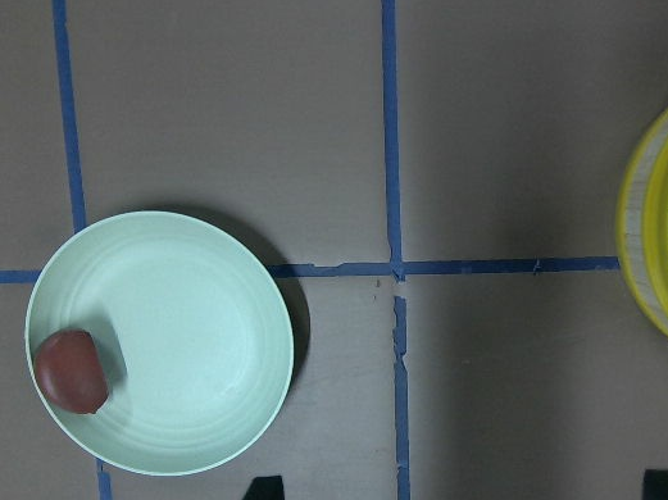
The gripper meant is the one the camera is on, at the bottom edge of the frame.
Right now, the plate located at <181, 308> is 35.6 cm from the gripper tips.
